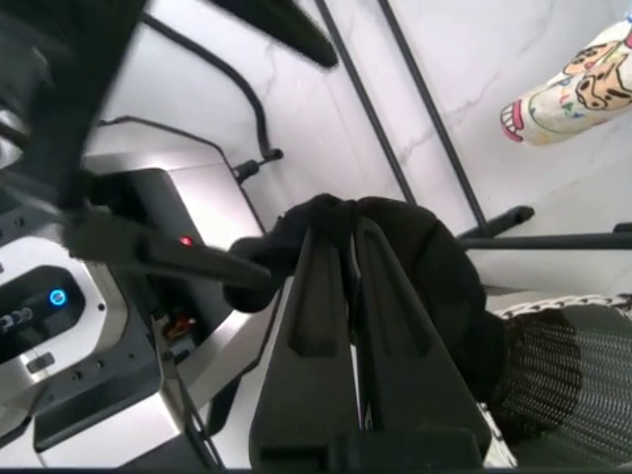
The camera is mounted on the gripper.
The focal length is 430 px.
**Question:** Depth order question: does point <493, 146> come after point <82, 410> going away from the camera?
**Answer:** Yes.

**Question:** Depth order question: does point <544, 66> come after point <184, 119> going away from the camera?
**Answer:** Yes.

**Question:** From the camera, how far is point <336, 170>?
**Answer:** Roughly 97.9 cm.

**Question:** How much distance separates the camera from point <506, 150>?
**Answer:** Roughly 106.1 cm.

**Question:** What distance is point <481, 175> from the camera at?
**Answer:** Roughly 104.8 cm.

